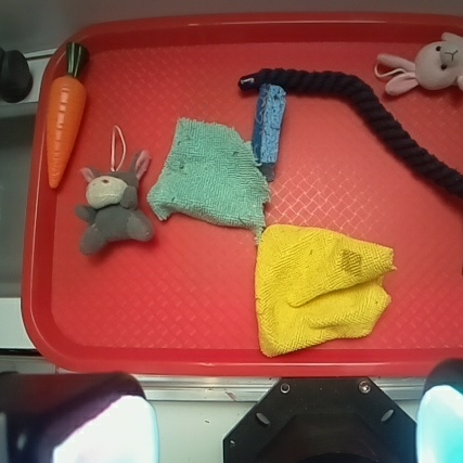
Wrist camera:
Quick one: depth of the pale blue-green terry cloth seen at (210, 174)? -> 29.0 centimetres.
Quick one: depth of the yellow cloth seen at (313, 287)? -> 26.9 centimetres.
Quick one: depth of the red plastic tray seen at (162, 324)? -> 29.2 centimetres.
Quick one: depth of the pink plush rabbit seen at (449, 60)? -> 28.2 centimetres.
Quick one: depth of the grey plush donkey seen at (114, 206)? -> 28.3 centimetres.
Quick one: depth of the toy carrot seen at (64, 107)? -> 29.1 centimetres.
